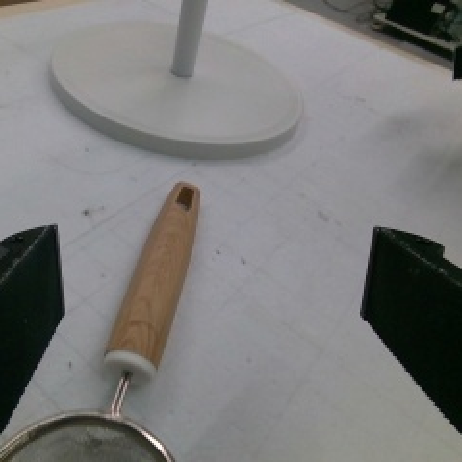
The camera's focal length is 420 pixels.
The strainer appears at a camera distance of 148 millimetres.
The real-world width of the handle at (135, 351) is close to 22 millimetres.
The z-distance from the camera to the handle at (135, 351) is 158 millimetres.
